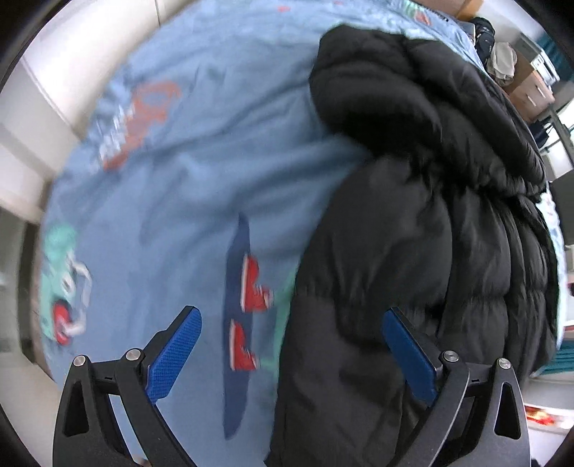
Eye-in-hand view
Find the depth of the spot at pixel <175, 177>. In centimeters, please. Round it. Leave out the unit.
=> 21
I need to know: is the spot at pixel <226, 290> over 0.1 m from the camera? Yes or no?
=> yes
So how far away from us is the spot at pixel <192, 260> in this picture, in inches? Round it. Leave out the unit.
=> 8
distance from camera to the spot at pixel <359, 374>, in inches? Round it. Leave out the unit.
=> 6
